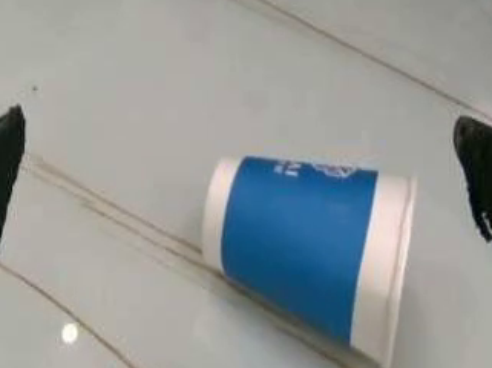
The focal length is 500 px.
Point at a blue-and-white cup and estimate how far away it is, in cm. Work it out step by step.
Pixel: (314, 236)
Edges: (203, 242), (403, 272)
Span in pixels = sqrt((403 - 203)^2 + (272 - 242)^2) = 202 px
Real span: about 11.6 cm
Depth = focal length * real span / span in pixels = 500 * 11.6 / 202 = 28.7 cm
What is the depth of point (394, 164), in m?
0.428
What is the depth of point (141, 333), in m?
0.308
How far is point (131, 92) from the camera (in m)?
0.489
